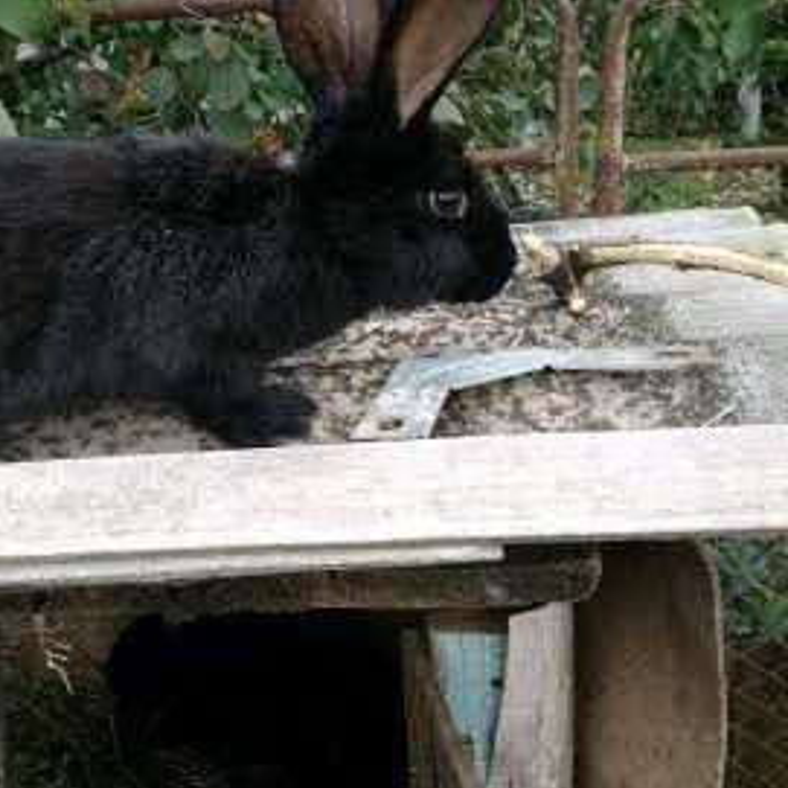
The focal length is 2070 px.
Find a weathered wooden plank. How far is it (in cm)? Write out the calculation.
Position in the image: (362, 588)
Opposite edges: (59, 606), (600, 571)
Size in pixels = sqrt((600 - 59)^2 + (606 - 571)^2) = 542 px
Real size ≈ 26.9 cm
Distance from the camera = focal length * real size / size in pixels = 2070 * 26.9 / 542 = 102.7 cm
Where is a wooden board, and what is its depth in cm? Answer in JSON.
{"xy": [536, 745], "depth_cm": 126.0}
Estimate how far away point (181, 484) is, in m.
0.983
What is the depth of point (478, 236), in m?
1.267
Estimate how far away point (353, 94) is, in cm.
122.3
